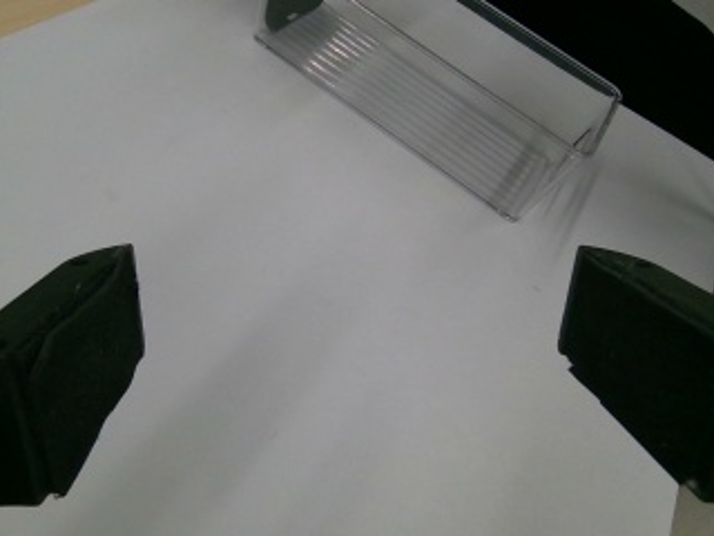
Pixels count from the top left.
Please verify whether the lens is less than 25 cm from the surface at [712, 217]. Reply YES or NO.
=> NO
